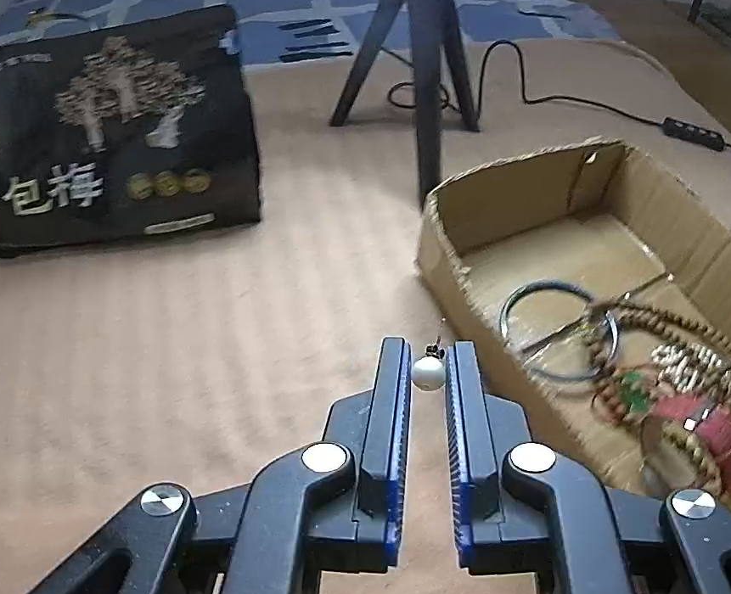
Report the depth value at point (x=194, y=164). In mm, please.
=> It's about 301 mm away.
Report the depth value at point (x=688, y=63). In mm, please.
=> It's about 1257 mm away.
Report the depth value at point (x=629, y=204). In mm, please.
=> It's about 327 mm away.
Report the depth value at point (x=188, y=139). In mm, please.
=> It's about 291 mm away.
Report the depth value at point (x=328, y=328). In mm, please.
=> It's about 297 mm away.
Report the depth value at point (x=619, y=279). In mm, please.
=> It's about 308 mm away.
